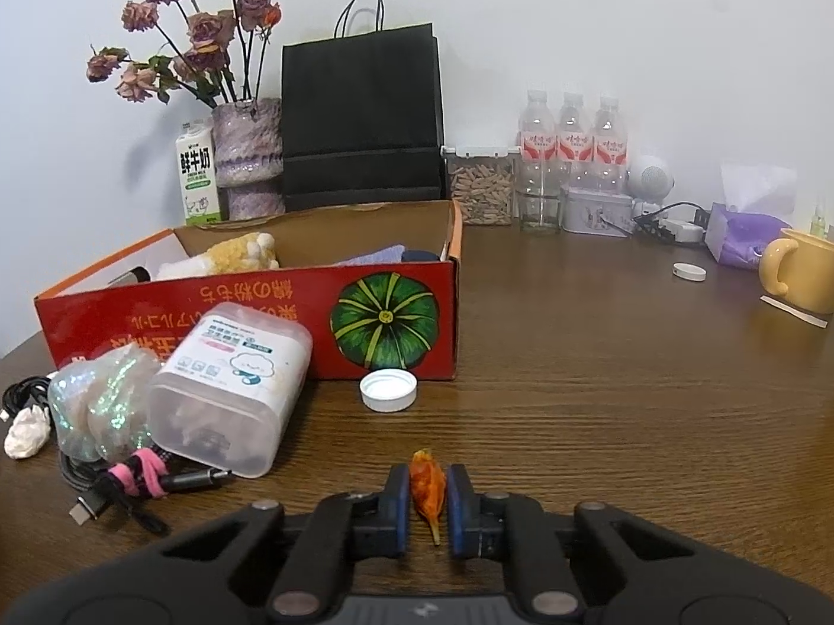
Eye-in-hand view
If the milk carton located at (197,179) were pushed sideways toward the image's nearest edge, would it go right or left? Answer: left
Which side of the photo is the milk carton located at (197,179) on, left or right? Answer: left
